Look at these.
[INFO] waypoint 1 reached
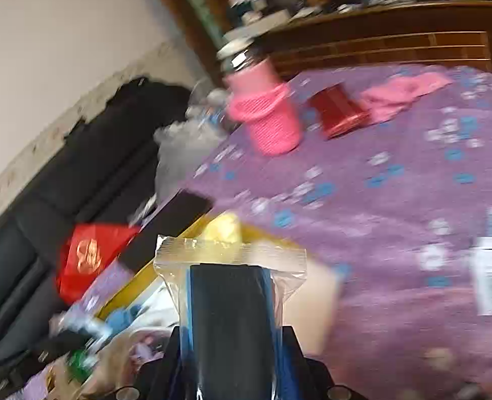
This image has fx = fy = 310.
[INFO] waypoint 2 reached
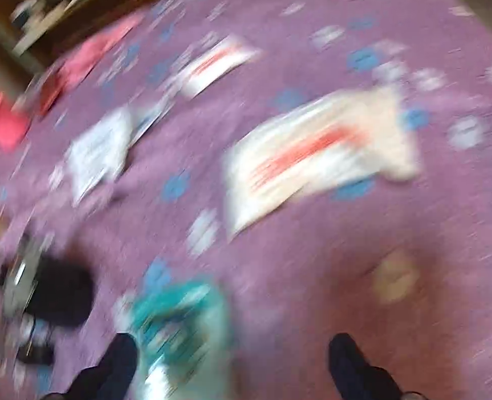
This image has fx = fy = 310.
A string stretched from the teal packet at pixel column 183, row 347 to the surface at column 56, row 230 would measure 8 in.
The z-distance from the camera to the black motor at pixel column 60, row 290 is 7 in.
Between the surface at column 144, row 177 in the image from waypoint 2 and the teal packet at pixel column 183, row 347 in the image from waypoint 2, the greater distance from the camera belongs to the surface at column 144, row 177 in the image from waypoint 2.
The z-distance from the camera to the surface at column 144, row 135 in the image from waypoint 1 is 52 in.
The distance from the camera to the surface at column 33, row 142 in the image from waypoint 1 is 46 in.
